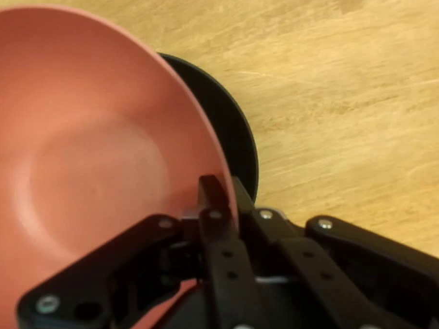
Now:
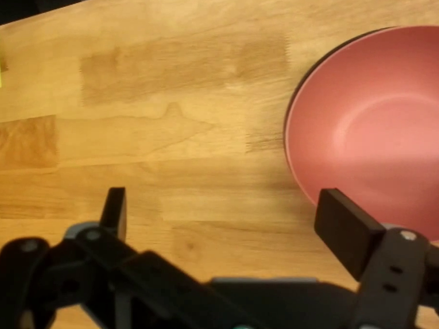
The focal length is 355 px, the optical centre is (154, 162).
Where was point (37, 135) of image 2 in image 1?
out of view
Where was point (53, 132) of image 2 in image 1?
out of view
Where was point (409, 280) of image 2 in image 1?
on the gripper
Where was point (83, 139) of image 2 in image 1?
out of view
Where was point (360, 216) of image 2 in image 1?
on the gripper
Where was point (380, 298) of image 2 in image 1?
on the gripper
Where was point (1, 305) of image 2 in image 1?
on the gripper
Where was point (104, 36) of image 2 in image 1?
out of view
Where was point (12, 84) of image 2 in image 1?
out of view
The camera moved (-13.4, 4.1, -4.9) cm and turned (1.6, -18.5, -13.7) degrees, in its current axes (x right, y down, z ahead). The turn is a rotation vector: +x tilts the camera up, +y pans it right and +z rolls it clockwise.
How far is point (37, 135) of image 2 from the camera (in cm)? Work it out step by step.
Match in image 1: out of view, so can't triangulate
Estimated depth ~ 53.3 cm
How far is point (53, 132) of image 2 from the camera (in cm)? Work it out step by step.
Match in image 1: out of view, so can't triangulate
Estimated depth ~ 52.1 cm
